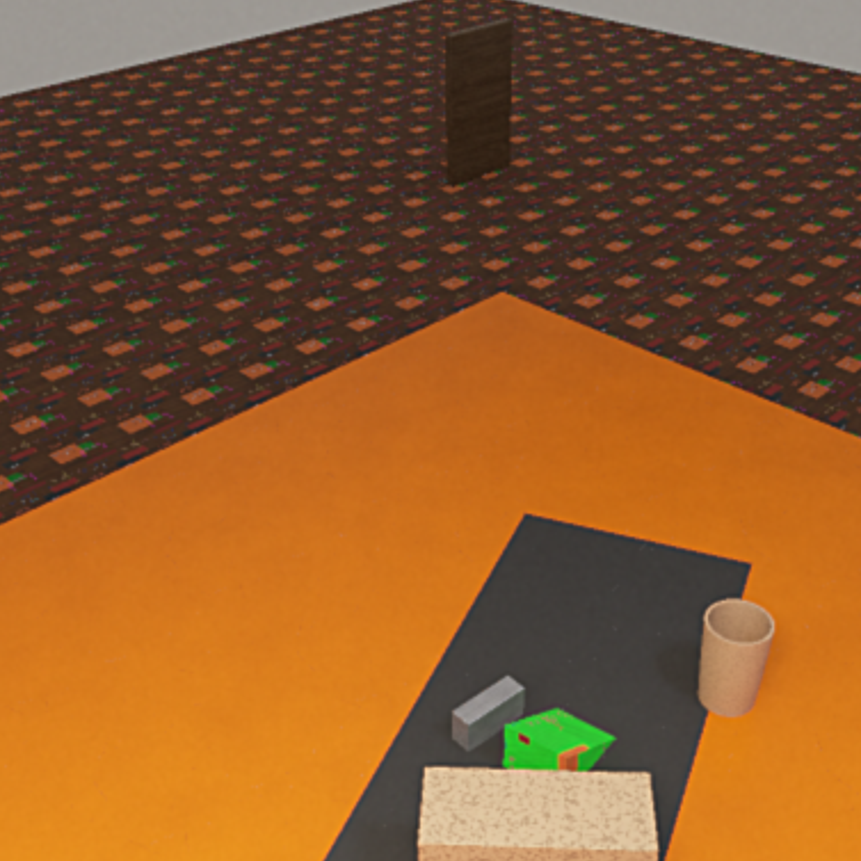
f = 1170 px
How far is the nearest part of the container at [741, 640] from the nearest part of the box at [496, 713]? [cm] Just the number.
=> 14.4
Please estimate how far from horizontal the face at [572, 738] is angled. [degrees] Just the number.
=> 31
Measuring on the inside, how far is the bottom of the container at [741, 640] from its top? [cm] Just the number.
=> 7.9
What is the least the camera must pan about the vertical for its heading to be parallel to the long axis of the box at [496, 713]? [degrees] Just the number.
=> 50
